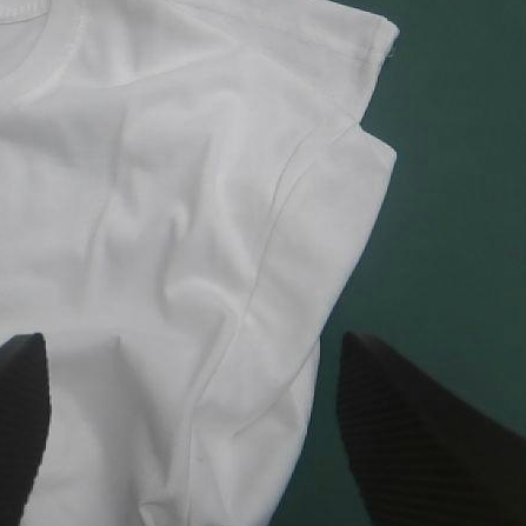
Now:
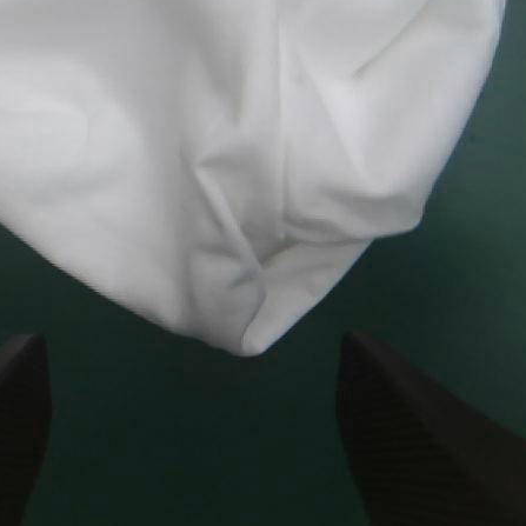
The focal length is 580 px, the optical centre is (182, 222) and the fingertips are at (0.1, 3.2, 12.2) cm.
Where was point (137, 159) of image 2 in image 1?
[96, 465]
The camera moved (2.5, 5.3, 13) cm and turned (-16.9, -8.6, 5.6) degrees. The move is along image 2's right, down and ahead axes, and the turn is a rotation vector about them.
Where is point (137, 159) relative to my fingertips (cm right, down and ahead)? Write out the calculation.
Same point in image 1: (96, 465)
Lens distortion: small
Corrected for the turn = (96, 465) rotated by (16.9, 8.6, -5.6) degrees = (201, 283)
Shift in y = 283 - 159 = 124 px
Pixels from centre = 283 - 222 = 61 px
Depth = (focal length * move down - pixels from centre * move ahead) / shift = (580 * 5.3 - 61 * 13) / 124 = (3074 - 793) / 124 = 2281 / 124 = 18.4 cm
Right of the camera = (x - centre x) * depth / focal length = (137 - 182) * 18.4 / 580 = -1.4 cm
Down from the camera = (y - centre y) * depth / focal length = (159 - 222) * 18.4 / 580 = -2.0 cm
From the fingertips = (right, down, depth) - fingertips = (-1.4, -2.0, 18.4) - (0.1, 3.2, 12.2) = (-1.5, -5.2, 6.2) cm
Between the fingers? no
